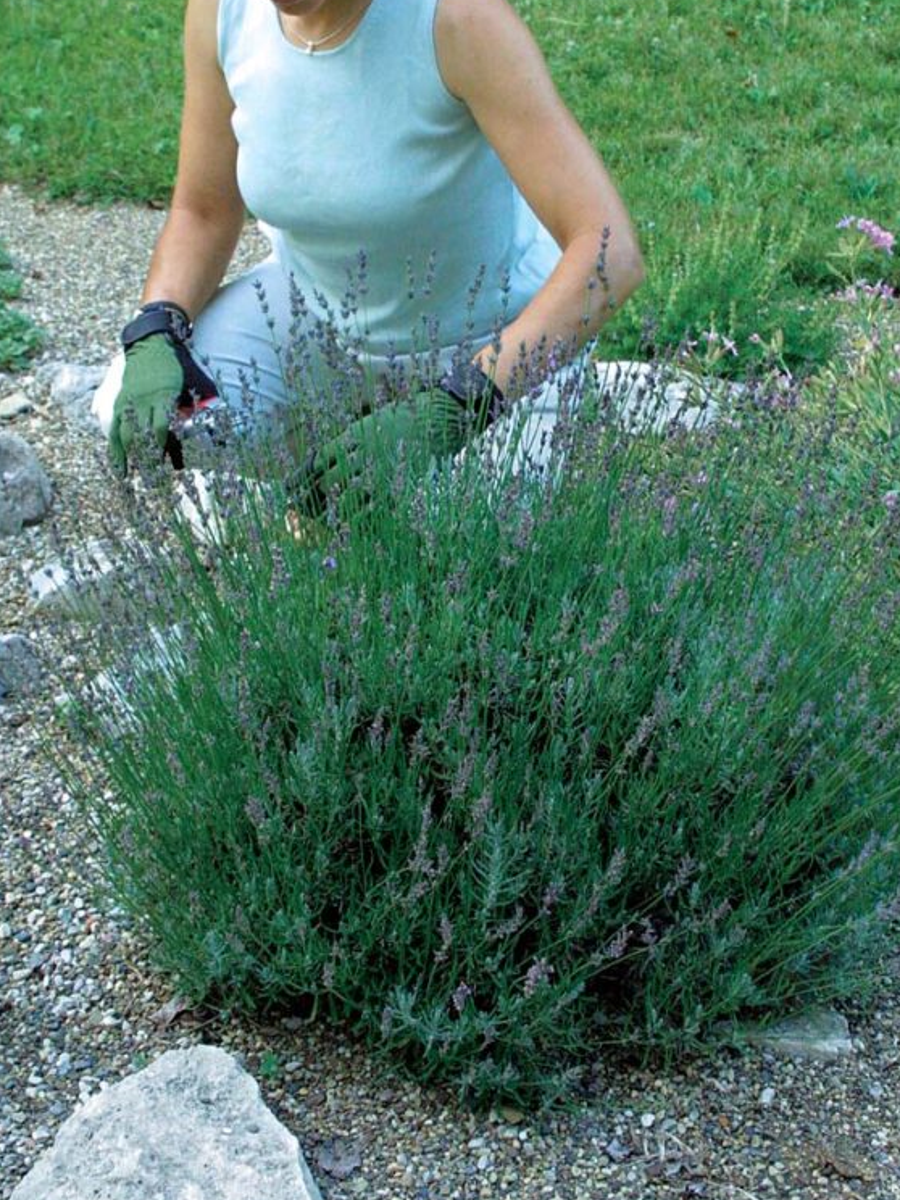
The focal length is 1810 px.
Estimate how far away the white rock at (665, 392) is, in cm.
298.2
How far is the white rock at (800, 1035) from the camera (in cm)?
268.4
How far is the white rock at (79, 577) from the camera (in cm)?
328.6
